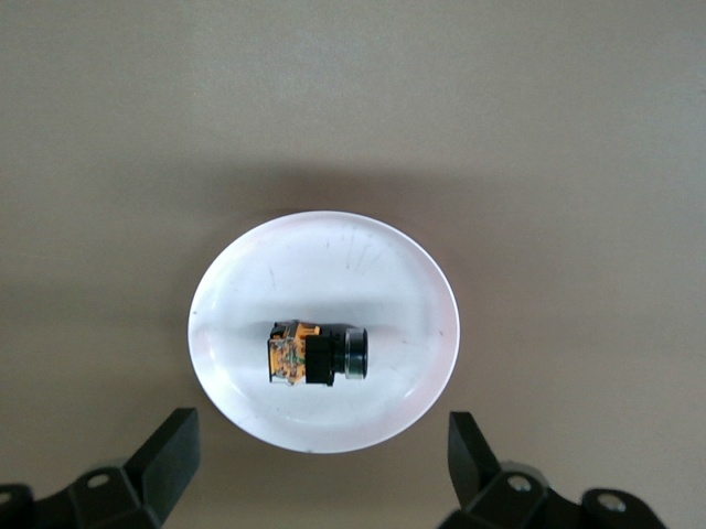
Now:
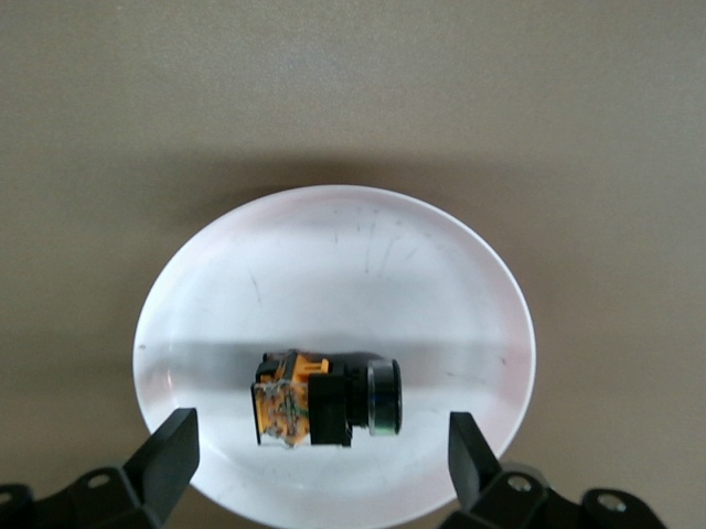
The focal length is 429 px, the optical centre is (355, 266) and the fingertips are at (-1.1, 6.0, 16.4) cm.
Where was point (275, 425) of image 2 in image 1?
[282, 369]
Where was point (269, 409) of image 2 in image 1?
[279, 357]
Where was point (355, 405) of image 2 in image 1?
[336, 357]
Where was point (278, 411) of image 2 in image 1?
[284, 359]
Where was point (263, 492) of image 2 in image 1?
[269, 421]
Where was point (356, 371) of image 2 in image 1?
[338, 335]
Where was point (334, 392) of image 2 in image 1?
[323, 348]
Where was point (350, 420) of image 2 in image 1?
[333, 368]
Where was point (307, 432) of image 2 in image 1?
[303, 374]
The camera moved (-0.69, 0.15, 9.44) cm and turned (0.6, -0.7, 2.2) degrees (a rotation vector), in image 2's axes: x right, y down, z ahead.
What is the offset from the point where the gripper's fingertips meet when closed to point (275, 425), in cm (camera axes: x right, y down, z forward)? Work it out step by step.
Same point in image 1: (282, 369)
Lens distortion: small
With the camera's turn undone = (282, 369) rotated by (-0.6, 0.7, -2.2) degrees = (291, 376)
Disparity in y = 376 − 425 = -49 px
Pixels from centre = 376 − 266 = 110 px
Depth = (focal length × move down − pixels from centre × move ahead) ÷ disparity = (429 × 0.15 − 110 × 9.44) ÷ (-49) = (64.35 − 1038.4) ÷ (-49) = -974.05 ÷ (-49) = 19.9 cm
Right of the camera ≈ -3.8 cm
Down from the camera ≈ 7.5 cm
From the fingertips = (right, down, depth) − fingertips = (-3.8, 7.5, 19.9) − (-1.1, 6.0, 16.4) = (-2.7, 1.5, 3.5) cm
Between the fingers? no
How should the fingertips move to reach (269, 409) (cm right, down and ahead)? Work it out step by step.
Same point in image 1: (279, 357)
Lens distortion: small
With the camera's turn undone = (279, 357) rotated by (-0.6, 0.7, -2.2) degrees = (288, 364)
Disparity in y = 364 − 409 = -45 px
Pixels from centre = 364 − 266 = 98 px
Depth = (focal length × move down − pixels from centre × move ahead) ÷ disparity = (429 × 0.15 − 98 × 9.44) ÷ (-45) = (64.35 − 925.12) ÷ (-45) = -860.77 ÷ (-45) = 19.1 cm
Right of the camera = (x − centre x) × depth ÷ focal length = (269 − 355) × 19.1 ÷ 429 = -3.8 cm
Down from the camera = (y − centre y) × depth ÷ focal length = (409 − 266) × 19.1 ÷ 429 = 6.4 cm
From the fingertips = (right, down, depth) − fingertips = (-3.8, 6.4, 19.1) − (-1.1, 6.0, 16.4) = (-2.7, 0.4, 2.7) cm
Between the fingers? no
